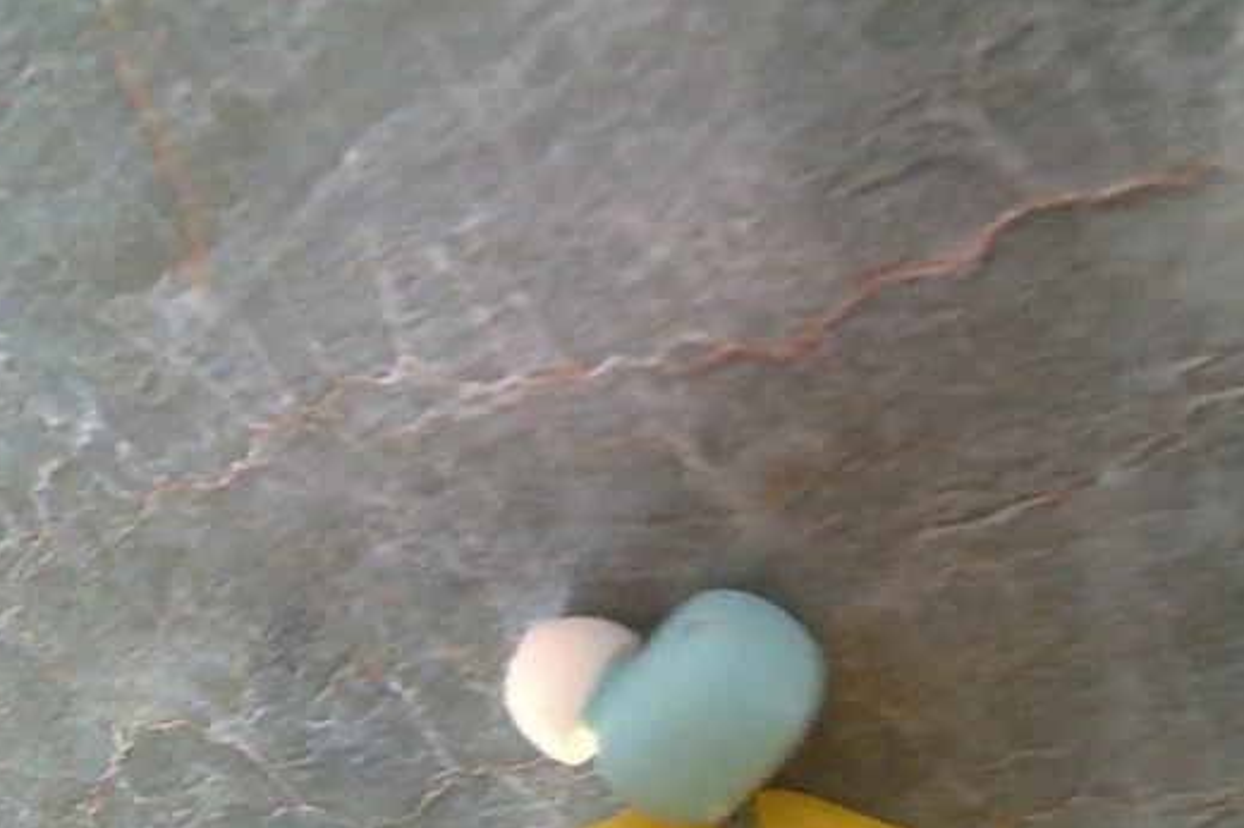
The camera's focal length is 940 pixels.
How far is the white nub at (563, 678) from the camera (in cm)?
8.8
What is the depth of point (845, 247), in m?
0.068
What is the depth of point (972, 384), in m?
0.070
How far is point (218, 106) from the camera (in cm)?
7.5
